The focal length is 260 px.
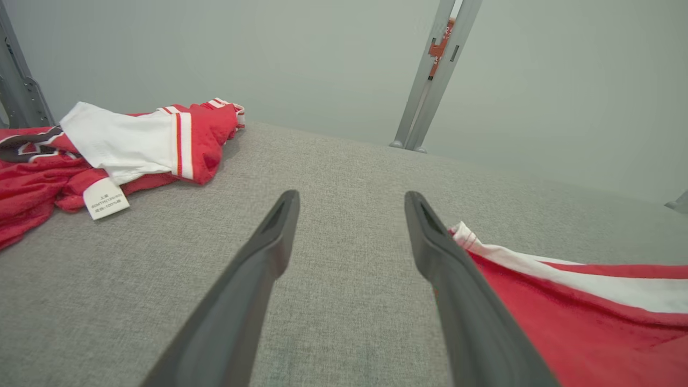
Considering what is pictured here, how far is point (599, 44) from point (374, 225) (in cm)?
71.3

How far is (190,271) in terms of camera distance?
0.183 meters

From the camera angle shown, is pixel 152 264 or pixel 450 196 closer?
pixel 152 264

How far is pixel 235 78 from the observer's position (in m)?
0.639

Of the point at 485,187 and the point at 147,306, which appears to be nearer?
the point at 147,306

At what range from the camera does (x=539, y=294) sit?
21.3 centimetres

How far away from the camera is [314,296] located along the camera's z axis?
18.4 cm

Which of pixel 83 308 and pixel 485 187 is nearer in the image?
pixel 83 308

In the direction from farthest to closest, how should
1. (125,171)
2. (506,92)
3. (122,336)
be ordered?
(506,92), (125,171), (122,336)

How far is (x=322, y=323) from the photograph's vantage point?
0.172 meters

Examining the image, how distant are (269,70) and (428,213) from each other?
2.098ft

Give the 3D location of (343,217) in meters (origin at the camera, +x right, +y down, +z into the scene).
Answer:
(0.000, 0.032, 0.250)

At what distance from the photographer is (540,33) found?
550 millimetres

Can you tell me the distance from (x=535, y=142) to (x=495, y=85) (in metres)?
0.218

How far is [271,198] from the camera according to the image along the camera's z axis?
254 millimetres

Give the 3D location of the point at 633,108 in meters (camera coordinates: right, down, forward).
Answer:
(0.746, -0.193, 0.636)

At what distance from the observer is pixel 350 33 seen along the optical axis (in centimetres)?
57.4

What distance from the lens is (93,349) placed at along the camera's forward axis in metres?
0.138

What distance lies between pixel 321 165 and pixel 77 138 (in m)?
0.222

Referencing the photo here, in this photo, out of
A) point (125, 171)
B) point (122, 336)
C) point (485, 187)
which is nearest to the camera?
point (122, 336)

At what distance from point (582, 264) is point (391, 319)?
0.199 metres

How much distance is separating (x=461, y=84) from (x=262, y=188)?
0.567 meters

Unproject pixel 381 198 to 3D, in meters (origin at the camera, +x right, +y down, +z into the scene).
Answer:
(0.041, 0.015, 0.285)
